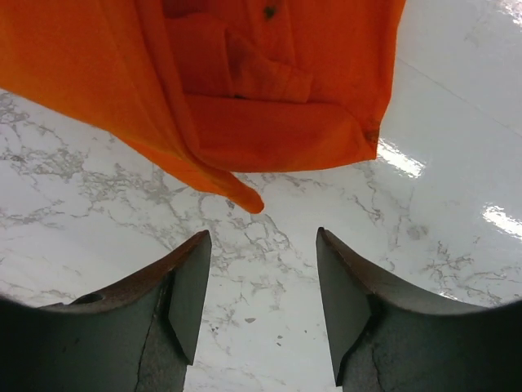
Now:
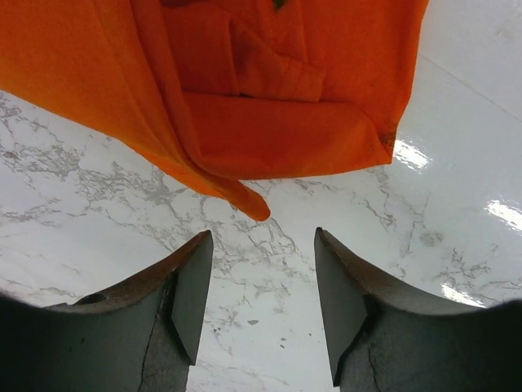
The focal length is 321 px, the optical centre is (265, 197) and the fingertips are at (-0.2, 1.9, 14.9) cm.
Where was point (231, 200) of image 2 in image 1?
[227, 193]
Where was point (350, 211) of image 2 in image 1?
[340, 206]
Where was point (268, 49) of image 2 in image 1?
[260, 55]
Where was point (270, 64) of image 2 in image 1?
[262, 69]
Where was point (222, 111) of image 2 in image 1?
[218, 111]
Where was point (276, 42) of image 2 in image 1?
[267, 49]
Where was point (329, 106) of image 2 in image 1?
[317, 106]
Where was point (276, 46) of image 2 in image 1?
[267, 52]
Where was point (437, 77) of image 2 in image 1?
[414, 78]
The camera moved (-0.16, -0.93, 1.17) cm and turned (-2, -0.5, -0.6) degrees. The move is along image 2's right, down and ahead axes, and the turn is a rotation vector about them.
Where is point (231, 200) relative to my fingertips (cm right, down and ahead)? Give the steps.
Match in image 1: (227, 193)
Lens distortion: small
Without the rotation = (227, 193) rotated by (2, 0.5, 0.6) degrees = (230, 181)
Parallax in y = 181 - 200 = -19 px
Pixels from centre = 181 - 197 = -16 px
Depth = (focal length · move down - pixels from centre · move ahead) / parallax = (321 · (-0.93) - (-16) · 1.17) / (-19) = (-298.53 - (-18.72)) / (-19) = -279.81 / (-19) = 14.7 cm
Right of the camera = (x - centre x) · depth / focal length = (231 - 265) · 14.7 / 321 = -1.6 cm
Down from the camera = (y - centre y) · depth / focal length = (200 - 197) · 14.7 / 321 = 0.1 cm
Offset = (right, down, depth) - fingertips = (-1.6, 0.1, 14.7) - (-0.2, 1.9, 14.9) = (-1.4, -1.8, -0.2) cm
Between the fingers? maybe
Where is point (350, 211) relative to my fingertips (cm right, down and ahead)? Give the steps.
Match in image 1: (340, 206)
Lens distortion: small
Without the rotation = (340, 206) rotated by (2, 0.5, 0.6) degrees = (343, 196)
Parallax in y = 196 - 211 = -15 px
Pixels from centre = 196 - 197 = -1 px
Depth = (focal length · move down - pixels from centre · move ahead) / parallax = (321 · (-0.93) - (-1) · 1.17) / (-15) = (-298.53 - (-1.17)) / (-15) = -297.36 / (-15) = 19.8 cm
Right of the camera = (x - centre x) · depth / focal length = (350 - 265) · 19.8 / 321 = 5.2 cm
Down from the camera = (y - centre y) · depth / focal length = (211 - 197) · 19.8 / 321 = 0.9 cm
Offset = (right, down, depth) - fingertips = (5.2, 0.9, 19.8) - (-0.2, 1.9, 14.9) = (5.4, -1.0, 4.9) cm
Between the fingers? no
